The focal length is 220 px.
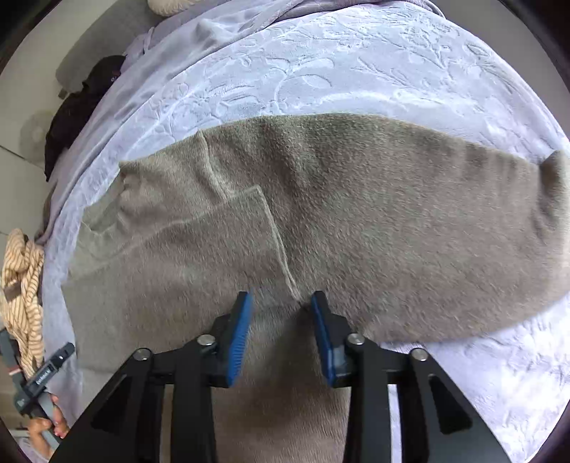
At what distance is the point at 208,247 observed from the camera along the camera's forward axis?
0.490ft

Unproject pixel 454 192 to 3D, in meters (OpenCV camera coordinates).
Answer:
(0.108, -0.032, 0.101)

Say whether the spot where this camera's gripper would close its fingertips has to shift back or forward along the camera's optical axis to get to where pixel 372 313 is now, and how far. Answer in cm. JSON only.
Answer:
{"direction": "back", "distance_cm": 2.4}

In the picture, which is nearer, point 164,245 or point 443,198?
point 443,198

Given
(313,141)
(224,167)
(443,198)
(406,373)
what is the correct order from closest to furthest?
(406,373) → (443,198) → (313,141) → (224,167)

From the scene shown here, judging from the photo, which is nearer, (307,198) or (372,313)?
(372,313)

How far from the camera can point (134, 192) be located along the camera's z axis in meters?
0.179

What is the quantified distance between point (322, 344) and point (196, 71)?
13.42 inches

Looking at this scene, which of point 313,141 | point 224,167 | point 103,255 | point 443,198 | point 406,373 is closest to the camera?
point 406,373

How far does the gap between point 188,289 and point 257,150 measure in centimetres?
11.2

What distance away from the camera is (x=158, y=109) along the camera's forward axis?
0.223m

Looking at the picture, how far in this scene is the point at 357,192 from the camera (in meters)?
0.119

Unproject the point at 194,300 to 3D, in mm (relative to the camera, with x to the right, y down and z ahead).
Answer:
(-61, 41, 143)

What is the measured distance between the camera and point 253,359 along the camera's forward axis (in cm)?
12.1

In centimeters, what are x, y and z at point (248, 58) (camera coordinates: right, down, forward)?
(-3.9, -22.8, 19.7)

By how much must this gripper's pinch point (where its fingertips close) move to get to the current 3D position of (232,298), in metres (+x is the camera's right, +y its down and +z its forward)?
(-0.032, -0.001, 0.006)

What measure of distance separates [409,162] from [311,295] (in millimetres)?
100

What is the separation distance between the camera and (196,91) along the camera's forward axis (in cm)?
20.5

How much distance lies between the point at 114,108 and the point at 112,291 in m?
0.461

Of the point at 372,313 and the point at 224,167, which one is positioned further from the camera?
the point at 224,167

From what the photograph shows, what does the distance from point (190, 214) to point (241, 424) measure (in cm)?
16.0

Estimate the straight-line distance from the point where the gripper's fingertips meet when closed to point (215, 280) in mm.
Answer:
48

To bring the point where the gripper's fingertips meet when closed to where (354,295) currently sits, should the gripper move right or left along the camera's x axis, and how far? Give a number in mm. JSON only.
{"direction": "right", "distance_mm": 39}

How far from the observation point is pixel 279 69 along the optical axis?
176 millimetres

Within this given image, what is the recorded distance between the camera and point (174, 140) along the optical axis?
0.192 meters

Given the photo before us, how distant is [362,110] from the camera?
13.2cm

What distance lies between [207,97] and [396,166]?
0.207 meters
